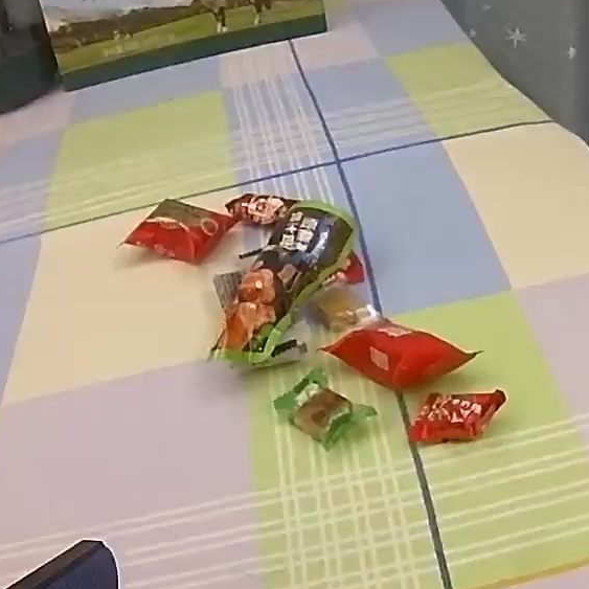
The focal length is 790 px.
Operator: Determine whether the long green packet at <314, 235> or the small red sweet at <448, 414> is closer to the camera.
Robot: The small red sweet.
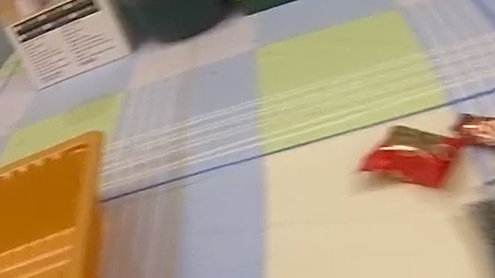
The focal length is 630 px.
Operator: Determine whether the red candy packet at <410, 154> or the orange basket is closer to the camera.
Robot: The red candy packet.
